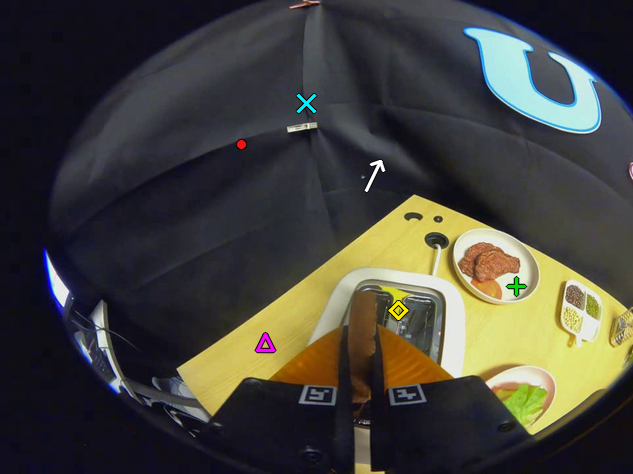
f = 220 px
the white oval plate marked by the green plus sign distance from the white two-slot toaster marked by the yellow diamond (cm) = 32
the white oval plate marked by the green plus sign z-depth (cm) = 26
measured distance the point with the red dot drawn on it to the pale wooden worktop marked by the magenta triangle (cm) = 54
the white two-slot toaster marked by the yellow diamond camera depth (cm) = 16
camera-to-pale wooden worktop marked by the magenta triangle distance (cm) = 31
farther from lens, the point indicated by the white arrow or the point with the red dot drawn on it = point indicated by the white arrow
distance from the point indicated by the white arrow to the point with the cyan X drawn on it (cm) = 33
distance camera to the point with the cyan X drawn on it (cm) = 57
